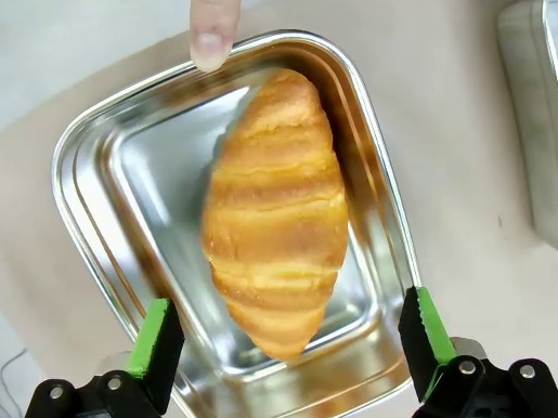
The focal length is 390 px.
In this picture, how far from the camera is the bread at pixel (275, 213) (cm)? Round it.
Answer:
I'd estimate 16 cm.
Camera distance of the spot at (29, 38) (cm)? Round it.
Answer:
Depth: 88 cm.
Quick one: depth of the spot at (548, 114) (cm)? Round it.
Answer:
I'd say 18 cm.
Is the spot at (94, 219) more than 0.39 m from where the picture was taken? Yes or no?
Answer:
No.
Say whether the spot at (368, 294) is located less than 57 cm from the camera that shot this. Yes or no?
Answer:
Yes.
